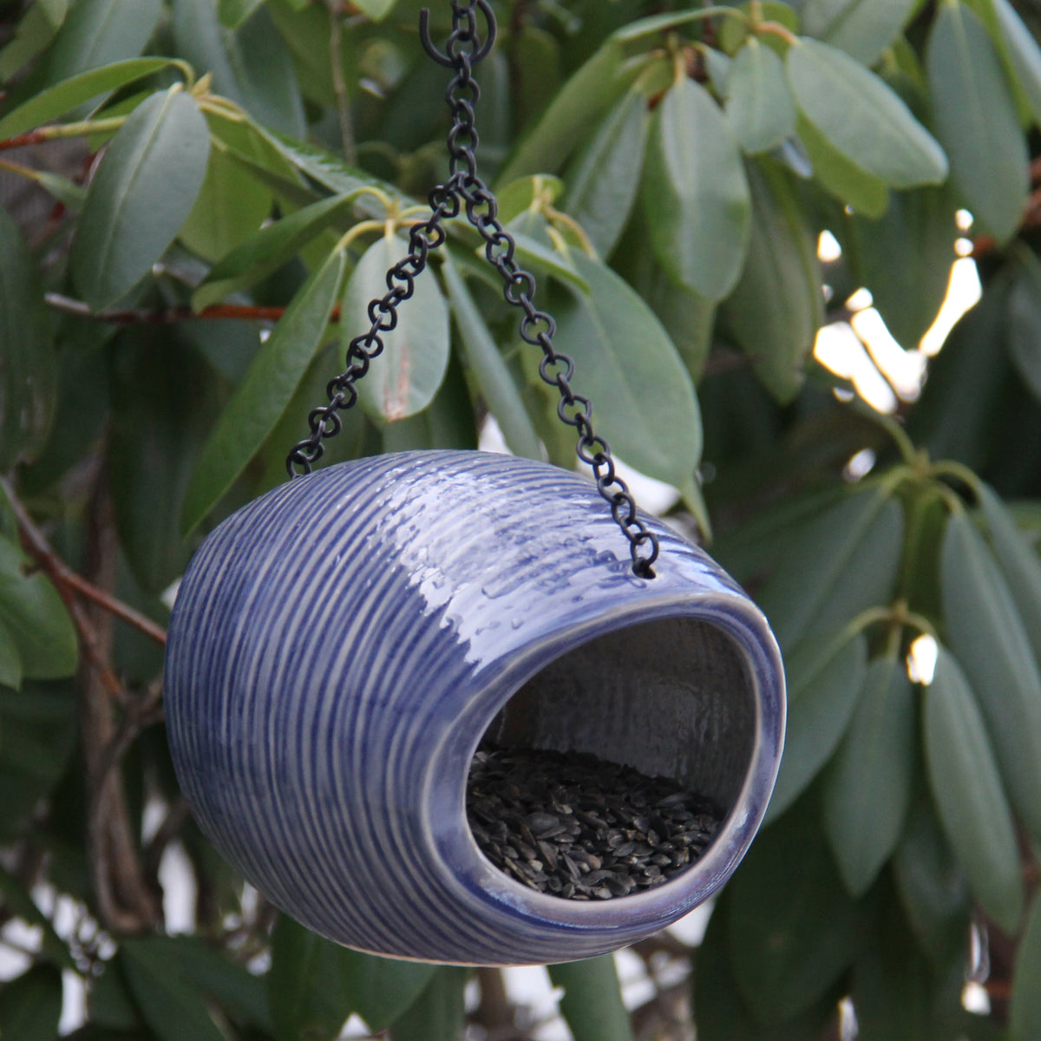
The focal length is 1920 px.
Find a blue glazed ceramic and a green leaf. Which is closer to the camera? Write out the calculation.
Blue glazed ceramic: at (436, 664), depth ≈ 42.9 cm
Green leaf: at (972, 793), depth ≈ 71.4 cm
Comparison: 42.9 < 71.4
Closer: blue glazed ceramic
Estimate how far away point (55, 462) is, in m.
0.78
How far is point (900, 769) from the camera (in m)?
0.75
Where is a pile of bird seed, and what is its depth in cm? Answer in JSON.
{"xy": [583, 822], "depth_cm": 49.6}
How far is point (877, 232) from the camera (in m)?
0.77
